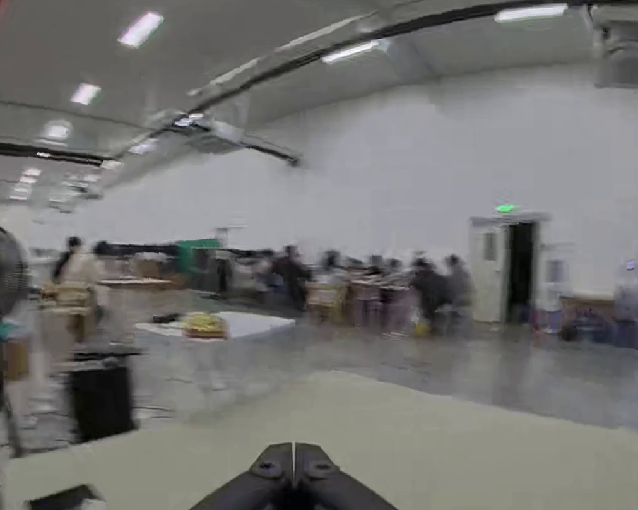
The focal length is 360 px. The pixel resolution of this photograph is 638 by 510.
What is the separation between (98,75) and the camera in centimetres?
640.8

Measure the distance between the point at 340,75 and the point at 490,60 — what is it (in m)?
3.338

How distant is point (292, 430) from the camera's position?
3.351 ft

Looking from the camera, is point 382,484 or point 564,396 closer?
point 382,484

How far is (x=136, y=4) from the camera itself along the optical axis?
4.574 metres

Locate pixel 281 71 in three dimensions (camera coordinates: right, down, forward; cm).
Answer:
(-49.5, -263.9, 471.3)

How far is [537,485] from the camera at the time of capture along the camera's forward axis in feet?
2.209

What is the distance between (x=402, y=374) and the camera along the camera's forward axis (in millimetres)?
3379

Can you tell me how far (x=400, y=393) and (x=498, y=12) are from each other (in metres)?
3.738

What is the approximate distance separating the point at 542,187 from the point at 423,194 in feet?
8.300

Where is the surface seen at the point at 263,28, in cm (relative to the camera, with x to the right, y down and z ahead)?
(-90.5, -407.6, 560.5)

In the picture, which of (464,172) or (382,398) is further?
(464,172)

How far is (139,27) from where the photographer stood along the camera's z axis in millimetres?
5159

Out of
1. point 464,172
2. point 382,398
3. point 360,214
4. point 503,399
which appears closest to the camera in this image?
point 382,398

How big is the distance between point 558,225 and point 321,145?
19.778ft

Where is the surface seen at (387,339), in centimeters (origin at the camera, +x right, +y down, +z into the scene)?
(99.7, 119.9, 498.3)

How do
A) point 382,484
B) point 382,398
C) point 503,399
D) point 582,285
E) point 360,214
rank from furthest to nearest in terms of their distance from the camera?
point 360,214
point 582,285
point 503,399
point 382,398
point 382,484

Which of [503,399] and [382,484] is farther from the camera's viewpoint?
[503,399]

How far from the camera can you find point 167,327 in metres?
1.286

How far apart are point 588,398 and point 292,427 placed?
323.3cm

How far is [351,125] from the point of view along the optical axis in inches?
343.19

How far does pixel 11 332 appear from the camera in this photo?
6.803ft

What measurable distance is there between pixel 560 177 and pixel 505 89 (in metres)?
2.137
